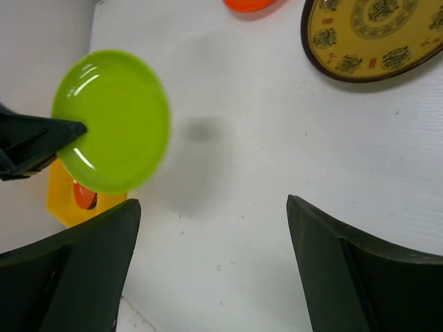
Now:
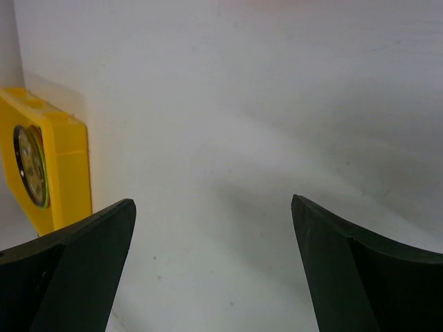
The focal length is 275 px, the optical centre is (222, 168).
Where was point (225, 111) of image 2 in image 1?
[238, 81]
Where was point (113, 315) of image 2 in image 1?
[129, 309]
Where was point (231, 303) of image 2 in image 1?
[243, 215]
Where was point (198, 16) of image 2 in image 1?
[222, 39]
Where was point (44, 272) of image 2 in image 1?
on the gripper
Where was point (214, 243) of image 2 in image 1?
[230, 172]
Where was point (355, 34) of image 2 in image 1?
[300, 22]
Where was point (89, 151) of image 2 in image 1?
hidden
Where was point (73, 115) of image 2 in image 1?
hidden
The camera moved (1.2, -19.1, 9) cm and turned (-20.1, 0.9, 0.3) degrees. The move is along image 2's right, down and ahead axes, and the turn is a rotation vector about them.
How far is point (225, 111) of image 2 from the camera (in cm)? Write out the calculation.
Same point in image 1: (238, 81)
Lens distortion: small
With the camera's turn undone = (238, 81) rotated by (20.1, -0.9, -0.3) degrees = (236, -44)
Shift in y = -44 - 111 = -155 px
Pixels from centre = -44 - 168 = -212 px
Depth = (focal length * move down - pixels from centre * move ahead) / shift = (275 * (-19.1) - (-212) * 9) / (-155) = (-5252.5 - (-1908)) / (-155) = -3344.5 / (-155) = 21.6 cm
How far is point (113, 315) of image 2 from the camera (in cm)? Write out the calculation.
Same point in image 1: (129, 309)
Lens distortion: small
With the camera's turn undone = (129, 309) rotated by (20.1, -0.9, -0.3) degrees = (135, 203)
Shift in y = 203 - 315 = -112 px
Pixels from centre = 203 - 168 = 35 px
Depth = (focal length * move down - pixels from centre * move ahead) / shift = (275 * (-19.1) - 35 * 9) / (-112) = (-5252.5 - 315) / (-112) = -5567.5 / (-112) = 49.7 cm
